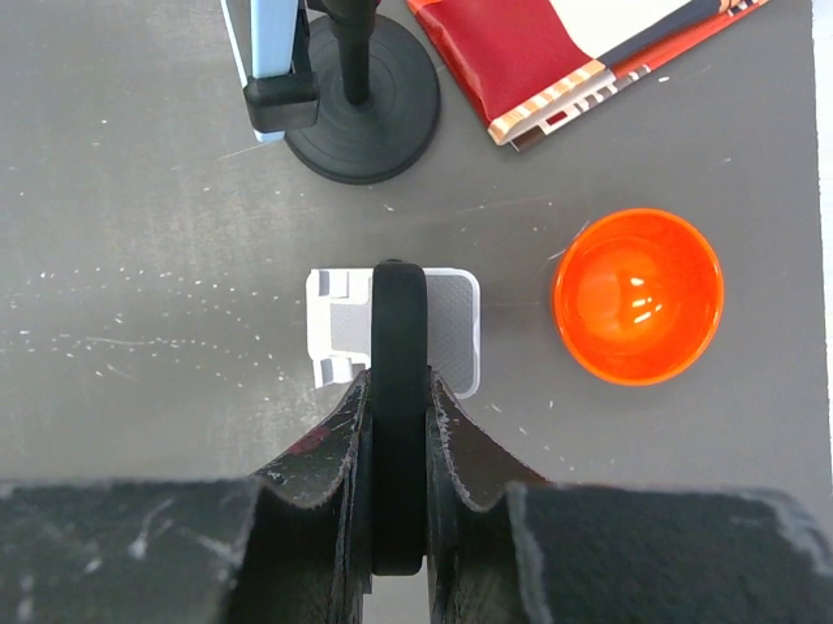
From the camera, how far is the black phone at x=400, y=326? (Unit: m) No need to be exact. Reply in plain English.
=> The depth of the black phone at x=400, y=326 is 0.12 m.
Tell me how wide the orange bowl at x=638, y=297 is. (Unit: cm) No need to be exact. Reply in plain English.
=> The real-world width of the orange bowl at x=638, y=297 is close to 11 cm.
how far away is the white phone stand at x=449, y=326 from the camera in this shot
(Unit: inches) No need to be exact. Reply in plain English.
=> The white phone stand at x=449, y=326 appears at a camera distance of 10 in.
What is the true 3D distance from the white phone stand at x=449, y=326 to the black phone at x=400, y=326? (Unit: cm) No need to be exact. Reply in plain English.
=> The distance separating the white phone stand at x=449, y=326 and the black phone at x=400, y=326 is roughly 14 cm.
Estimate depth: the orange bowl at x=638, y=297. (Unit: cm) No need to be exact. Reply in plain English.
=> The orange bowl at x=638, y=297 has a depth from the camera of 35 cm.
